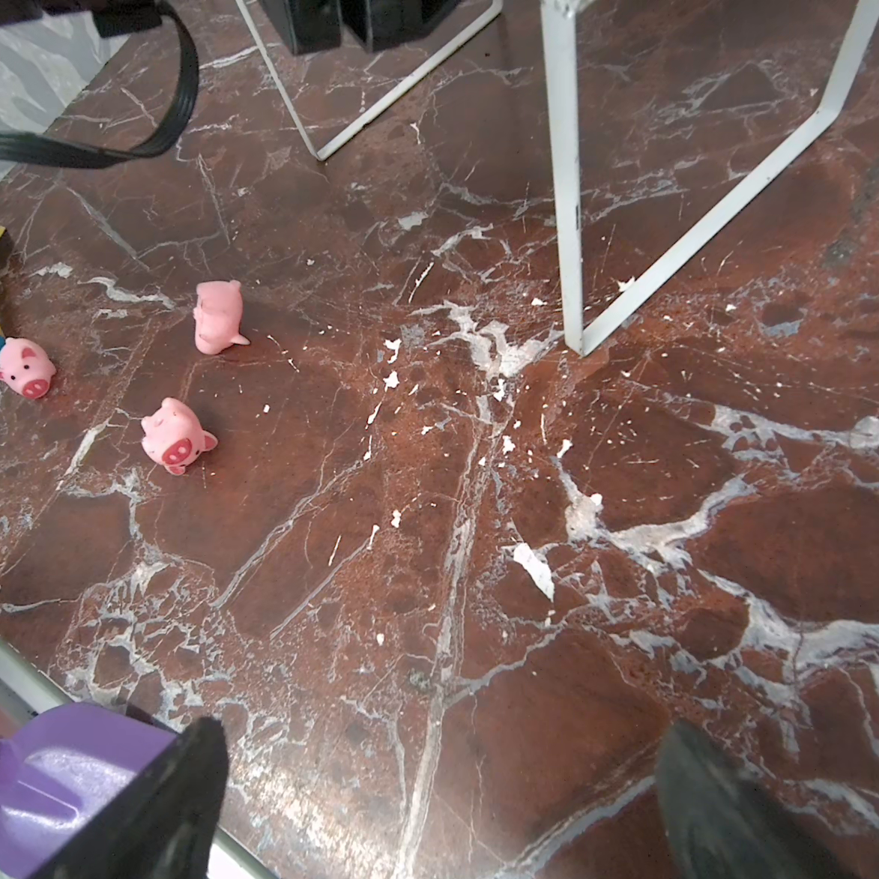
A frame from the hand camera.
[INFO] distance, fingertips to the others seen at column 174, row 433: 25.5 cm
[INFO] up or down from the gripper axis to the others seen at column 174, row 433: down
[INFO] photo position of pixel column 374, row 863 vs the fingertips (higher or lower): lower
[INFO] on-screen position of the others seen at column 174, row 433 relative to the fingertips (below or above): above
